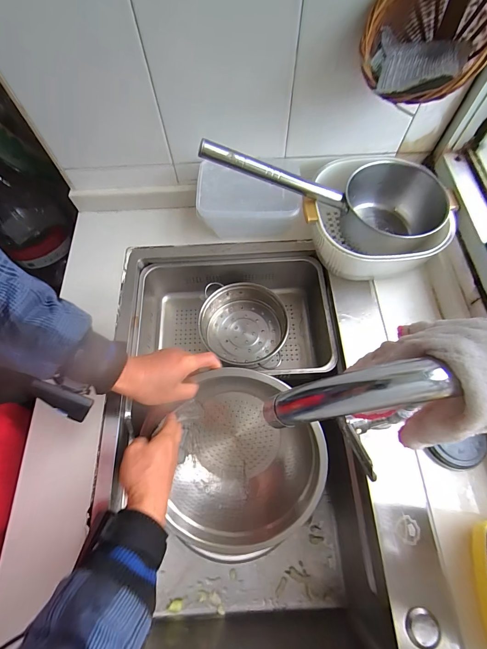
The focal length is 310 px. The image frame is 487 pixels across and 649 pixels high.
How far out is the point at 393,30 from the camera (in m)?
0.386

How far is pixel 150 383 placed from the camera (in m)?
0.389

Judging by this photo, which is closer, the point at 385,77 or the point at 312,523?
the point at 385,77

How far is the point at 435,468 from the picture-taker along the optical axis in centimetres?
49.2

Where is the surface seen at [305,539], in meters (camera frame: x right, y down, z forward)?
(0.115, 0.401, 0.573)

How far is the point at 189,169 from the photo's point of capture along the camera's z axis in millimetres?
559

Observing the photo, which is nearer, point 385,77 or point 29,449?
point 385,77

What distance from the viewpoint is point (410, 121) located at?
0.502 metres

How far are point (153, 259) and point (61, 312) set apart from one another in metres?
0.279

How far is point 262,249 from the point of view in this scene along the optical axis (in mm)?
591

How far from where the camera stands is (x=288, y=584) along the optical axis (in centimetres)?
54.5

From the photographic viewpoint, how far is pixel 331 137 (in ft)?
1.830

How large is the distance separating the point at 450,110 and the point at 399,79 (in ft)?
0.605

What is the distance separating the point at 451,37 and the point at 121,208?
56.8 cm

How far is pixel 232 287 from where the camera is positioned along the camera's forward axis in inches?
24.72

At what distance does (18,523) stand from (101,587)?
0.251 m

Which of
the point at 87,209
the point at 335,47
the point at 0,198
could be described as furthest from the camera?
the point at 0,198

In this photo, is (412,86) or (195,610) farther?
(195,610)

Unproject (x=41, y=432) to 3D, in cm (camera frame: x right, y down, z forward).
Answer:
(-29.8, 15.9, 45.5)

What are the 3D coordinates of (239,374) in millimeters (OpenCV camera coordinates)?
(-6, 74, 455)

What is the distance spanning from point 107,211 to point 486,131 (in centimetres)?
68.0

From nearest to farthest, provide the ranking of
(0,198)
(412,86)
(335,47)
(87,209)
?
(412,86)
(335,47)
(87,209)
(0,198)

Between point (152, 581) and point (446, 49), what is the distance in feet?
2.182
